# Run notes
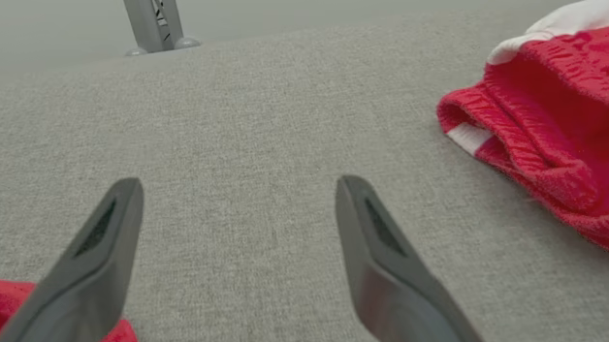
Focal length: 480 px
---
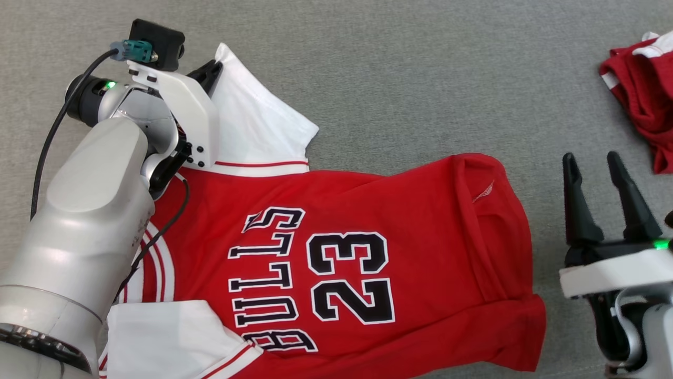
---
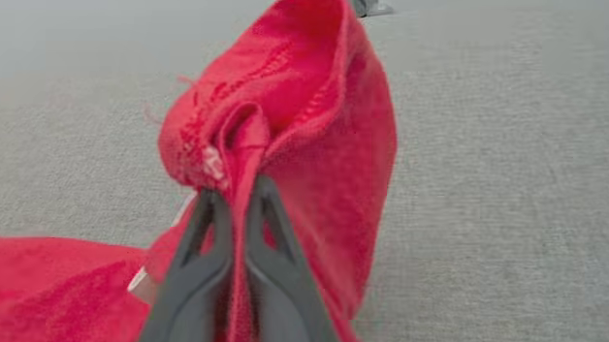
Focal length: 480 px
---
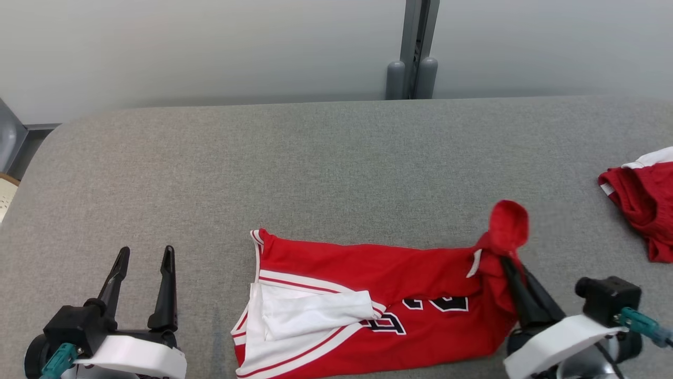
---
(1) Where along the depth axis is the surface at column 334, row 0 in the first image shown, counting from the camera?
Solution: 66.1cm
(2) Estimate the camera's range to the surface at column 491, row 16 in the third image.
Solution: 38.1cm
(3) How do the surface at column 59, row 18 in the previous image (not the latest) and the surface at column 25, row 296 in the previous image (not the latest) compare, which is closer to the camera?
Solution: The surface at column 25, row 296 in the previous image (not the latest)
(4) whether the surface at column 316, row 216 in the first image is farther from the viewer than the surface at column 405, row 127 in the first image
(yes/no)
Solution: No
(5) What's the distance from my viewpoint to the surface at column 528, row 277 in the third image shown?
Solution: 21.0cm
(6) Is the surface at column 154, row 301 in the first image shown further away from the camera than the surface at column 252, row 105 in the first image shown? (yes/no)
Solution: No
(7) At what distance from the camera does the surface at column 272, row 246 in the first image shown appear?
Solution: 19.7cm
